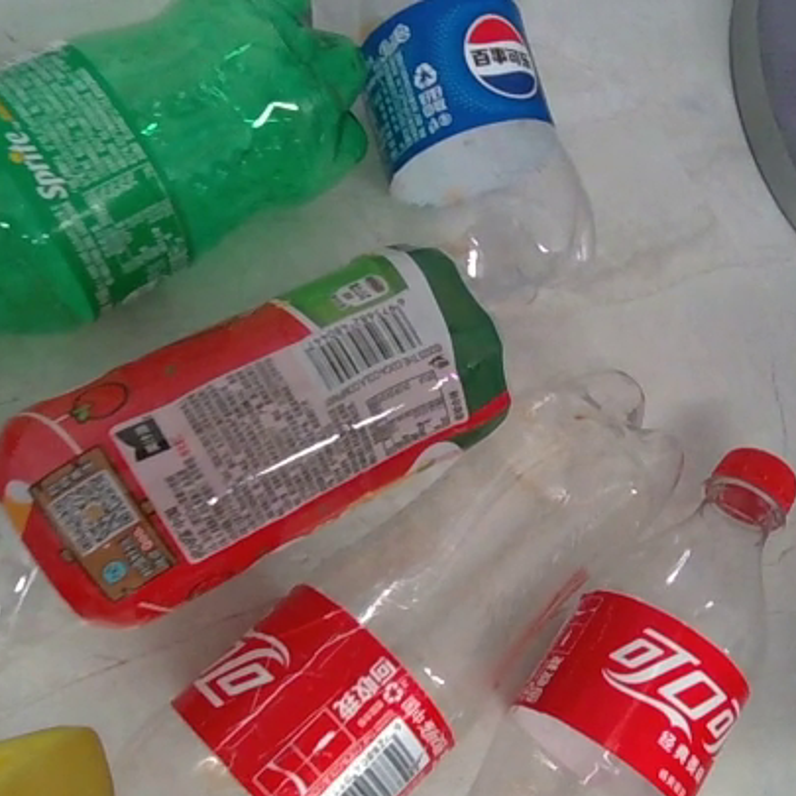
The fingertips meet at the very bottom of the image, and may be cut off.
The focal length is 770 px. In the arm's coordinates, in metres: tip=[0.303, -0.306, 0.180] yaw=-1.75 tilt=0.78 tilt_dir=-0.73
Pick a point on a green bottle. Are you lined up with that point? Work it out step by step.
Green bottle: at (36, 191)
Where the gripper would land if lowered vertically: (269, 695)
Gap right in the image ≈ -0.058 m
Gap up in the image ≈ 0.111 m
Image right, in the arm's axes = (cos(yaw), sin(yaw)) = (cos(-1.75), sin(-1.75)) = (-0.178, -0.984)
Image up, in the arm's axes = (-sin(yaw), cos(yaw)) = (0.984, -0.178)
Move = gap right × image right + gap up × image up = -0.058 × (-0.178, -0.984) + 0.111 × (0.984, -0.178) = (0.120, 0.037) m
Goal = tip + move = (0.303, -0.306) + (0.120, 0.037) = (0.423, -0.269) m
Distance to move = √(0.120² + 0.037²) = 0.126 m
Lined up (within 0.02 m)? 0.126 ≥ 0.02, so no
